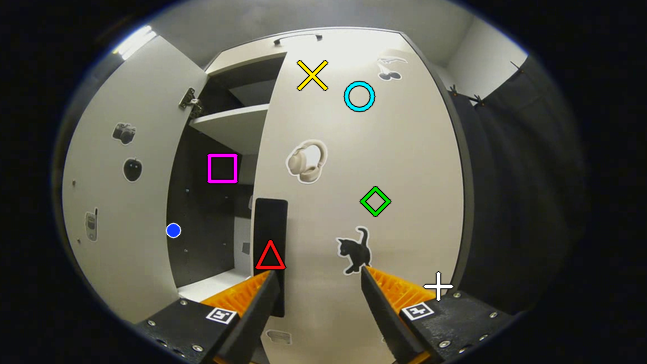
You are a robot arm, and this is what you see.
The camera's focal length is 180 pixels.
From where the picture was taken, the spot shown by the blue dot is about 0.27 m away.
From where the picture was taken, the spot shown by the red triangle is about 0.15 m away.
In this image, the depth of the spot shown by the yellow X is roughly 0.23 m.
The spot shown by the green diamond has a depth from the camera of 0.18 m.
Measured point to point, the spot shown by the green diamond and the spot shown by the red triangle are 0.12 m apart.
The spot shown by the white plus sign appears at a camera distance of 0.15 m.
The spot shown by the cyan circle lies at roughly 0.21 m from the camera.
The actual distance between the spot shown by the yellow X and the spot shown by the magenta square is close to 0.38 m.
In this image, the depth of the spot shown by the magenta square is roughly 0.45 m.
